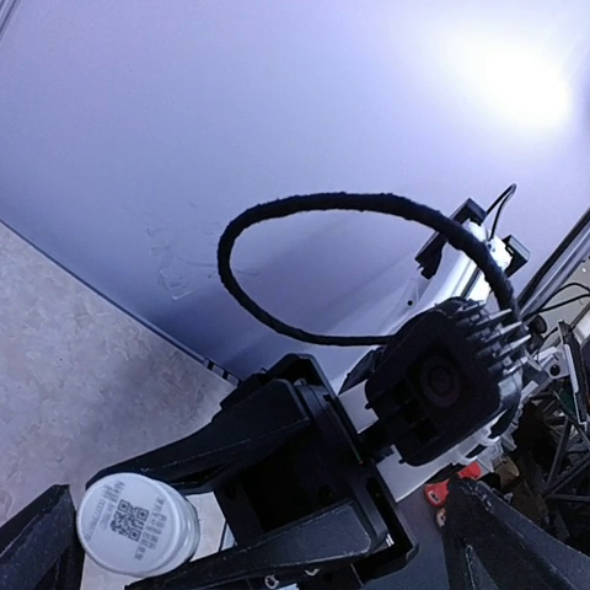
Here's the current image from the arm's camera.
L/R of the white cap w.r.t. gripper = left
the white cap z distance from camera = 90 mm
